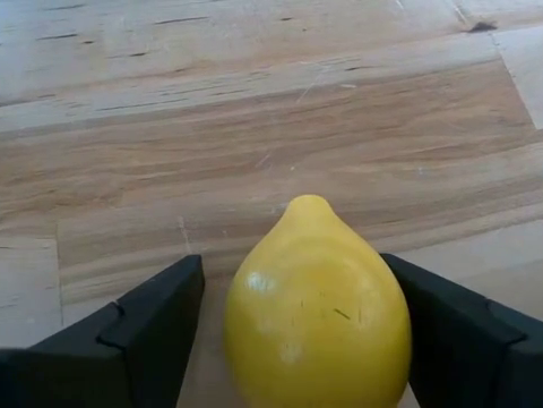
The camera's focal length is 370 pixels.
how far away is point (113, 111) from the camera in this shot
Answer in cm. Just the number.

12.5

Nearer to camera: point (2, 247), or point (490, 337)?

point (490, 337)

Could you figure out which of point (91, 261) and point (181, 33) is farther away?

point (181, 33)

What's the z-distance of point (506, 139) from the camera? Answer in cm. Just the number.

12.8

